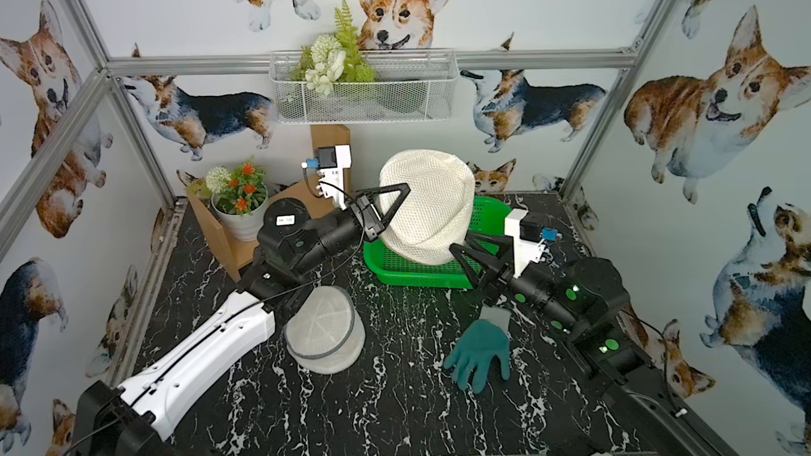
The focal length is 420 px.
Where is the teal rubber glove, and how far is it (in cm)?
(486, 339), 95.0 cm
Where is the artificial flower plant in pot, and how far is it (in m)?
(240, 189), 0.944 m
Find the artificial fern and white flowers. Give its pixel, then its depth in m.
(329, 58), 0.807 m
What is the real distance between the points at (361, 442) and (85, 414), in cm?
53.9
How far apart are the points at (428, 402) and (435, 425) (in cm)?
4.5
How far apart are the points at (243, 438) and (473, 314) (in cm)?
56.8
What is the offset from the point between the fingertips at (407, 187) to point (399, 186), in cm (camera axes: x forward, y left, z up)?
-0.9, 1.4, 0.0
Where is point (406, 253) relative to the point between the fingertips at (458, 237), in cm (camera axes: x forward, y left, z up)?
5.5, 7.4, -2.8
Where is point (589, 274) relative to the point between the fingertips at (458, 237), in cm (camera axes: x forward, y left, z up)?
-14.4, -12.6, -4.3
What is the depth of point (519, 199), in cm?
123.7
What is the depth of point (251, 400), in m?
0.874
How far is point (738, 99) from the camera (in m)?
0.736
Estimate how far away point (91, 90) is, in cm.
87.4
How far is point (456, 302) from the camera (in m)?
1.011
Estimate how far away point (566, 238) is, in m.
1.150
